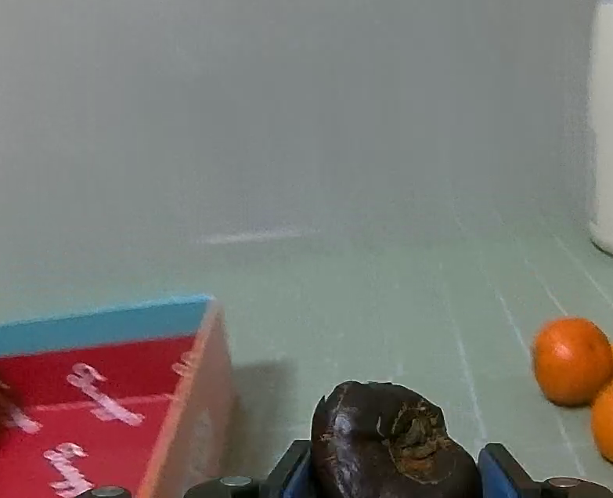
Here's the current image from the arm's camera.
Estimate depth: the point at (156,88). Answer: 58.0 cm from the camera.
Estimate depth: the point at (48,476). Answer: 27.1 cm from the camera.
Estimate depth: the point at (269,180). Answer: 58.8 cm from the camera.
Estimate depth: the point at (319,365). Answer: 35.5 cm from the camera.
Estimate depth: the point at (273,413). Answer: 31.2 cm from the camera.
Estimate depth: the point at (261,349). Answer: 39.1 cm from the camera.
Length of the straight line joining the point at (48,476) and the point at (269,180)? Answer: approx 37.9 cm
